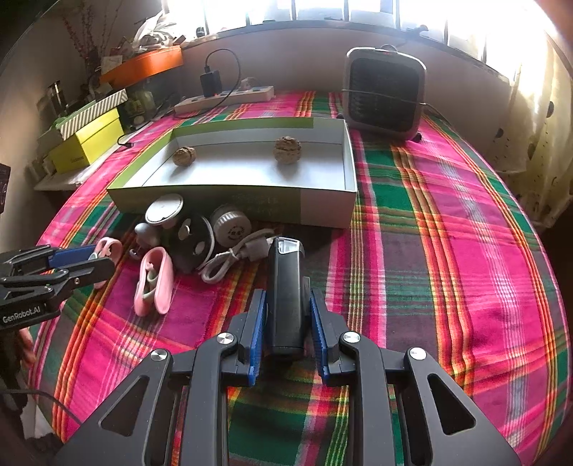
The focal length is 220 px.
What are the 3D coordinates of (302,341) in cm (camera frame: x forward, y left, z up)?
(9.4, -0.8, -4.6)

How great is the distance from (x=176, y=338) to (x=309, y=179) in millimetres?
176

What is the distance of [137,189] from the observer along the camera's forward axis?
0.17 metres

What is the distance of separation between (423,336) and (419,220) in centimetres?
10.3

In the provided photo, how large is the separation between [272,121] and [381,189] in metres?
0.15

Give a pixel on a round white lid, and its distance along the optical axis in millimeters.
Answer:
[164, 209], 149 millimeters

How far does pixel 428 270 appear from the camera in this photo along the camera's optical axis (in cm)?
13.5

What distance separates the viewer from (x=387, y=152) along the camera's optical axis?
0.796ft

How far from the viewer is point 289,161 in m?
0.22

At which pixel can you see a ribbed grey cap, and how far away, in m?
(231, 224), 0.144 m

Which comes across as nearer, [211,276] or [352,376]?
[352,376]

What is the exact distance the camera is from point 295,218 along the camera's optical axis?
162mm

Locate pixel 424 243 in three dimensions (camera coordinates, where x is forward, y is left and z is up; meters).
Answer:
(0.151, -0.112, -0.003)

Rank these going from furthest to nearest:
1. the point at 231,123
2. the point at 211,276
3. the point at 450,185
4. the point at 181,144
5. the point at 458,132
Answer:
the point at 458,132
the point at 181,144
the point at 231,123
the point at 450,185
the point at 211,276

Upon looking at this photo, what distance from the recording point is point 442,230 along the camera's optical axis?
0.16m

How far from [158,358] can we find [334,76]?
65.0 centimetres

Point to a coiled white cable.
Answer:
(229, 260)

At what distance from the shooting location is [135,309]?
11.5 centimetres

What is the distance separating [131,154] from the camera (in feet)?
1.04

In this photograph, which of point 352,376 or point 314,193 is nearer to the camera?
point 352,376

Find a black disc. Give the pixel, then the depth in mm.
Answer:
(193, 238), 143 mm
